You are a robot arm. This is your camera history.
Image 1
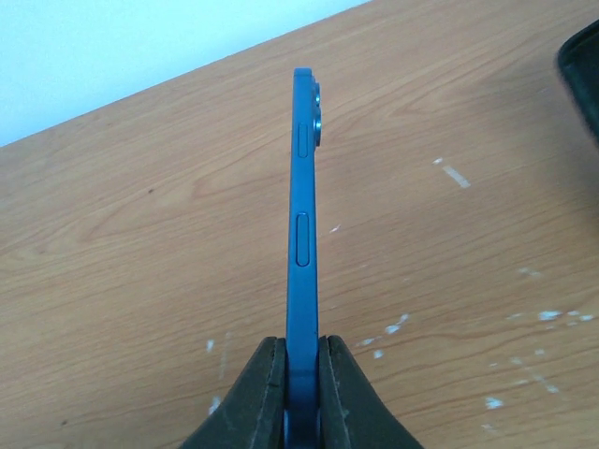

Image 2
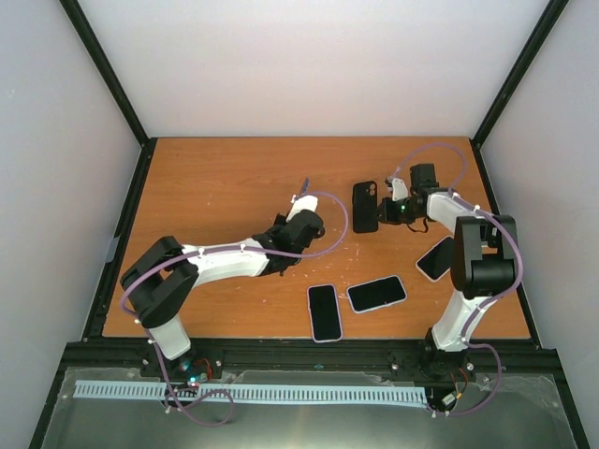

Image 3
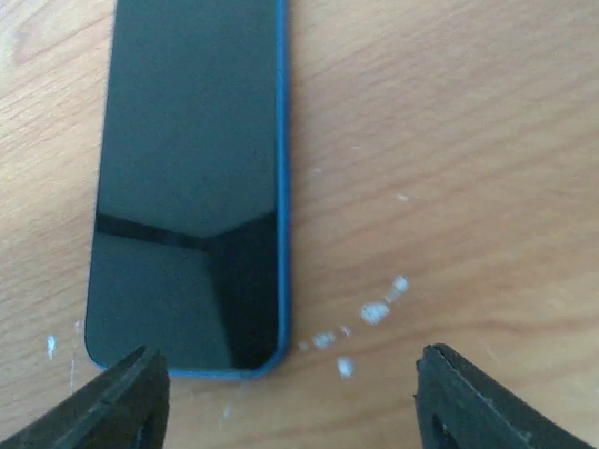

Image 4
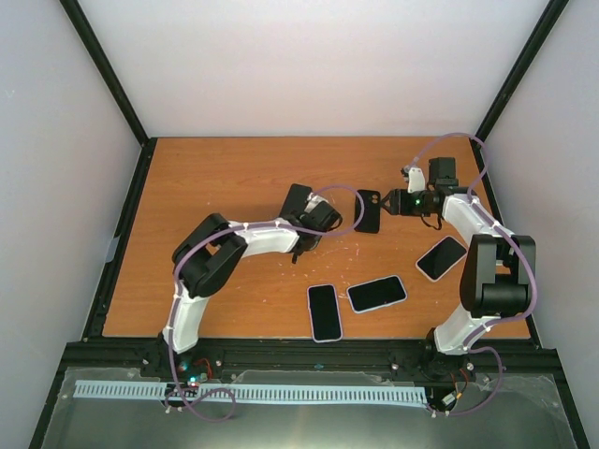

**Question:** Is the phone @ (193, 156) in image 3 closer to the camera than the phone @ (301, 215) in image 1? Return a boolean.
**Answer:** false

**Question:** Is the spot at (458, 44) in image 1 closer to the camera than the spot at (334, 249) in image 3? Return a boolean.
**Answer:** false

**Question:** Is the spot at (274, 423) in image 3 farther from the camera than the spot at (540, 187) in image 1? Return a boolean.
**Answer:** false

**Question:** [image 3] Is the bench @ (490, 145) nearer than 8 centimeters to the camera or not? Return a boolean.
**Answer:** false

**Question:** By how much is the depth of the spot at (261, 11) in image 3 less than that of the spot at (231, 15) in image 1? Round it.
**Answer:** 28 centimeters

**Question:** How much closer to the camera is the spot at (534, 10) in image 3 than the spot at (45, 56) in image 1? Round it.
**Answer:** 29 centimeters

